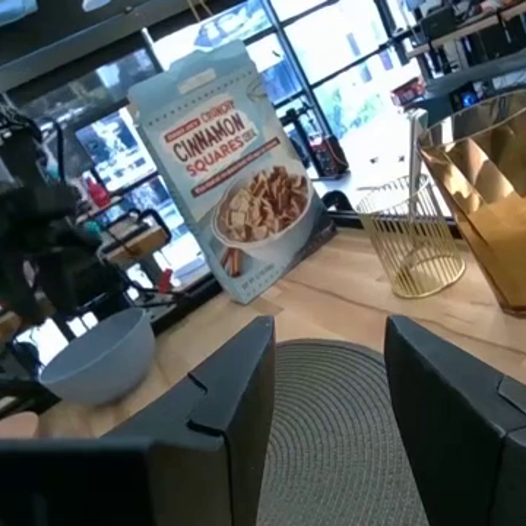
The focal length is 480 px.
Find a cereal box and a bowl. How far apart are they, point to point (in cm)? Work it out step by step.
Cereal box: pixel (247, 202), depth ≈ 66.9 cm
Bowl: pixel (98, 367), depth ≈ 53.9 cm
Difference across the image ≈ 25.8 cm
Depth difference = 66.9 − 53.9 = 13.0 cm
Total distance = √(difference across the image² + depth difference²) = √(25.8² + 13.0²) = 28.9 cm
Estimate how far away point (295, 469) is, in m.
0.336
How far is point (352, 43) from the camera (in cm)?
399.1
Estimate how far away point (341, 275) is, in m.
0.605
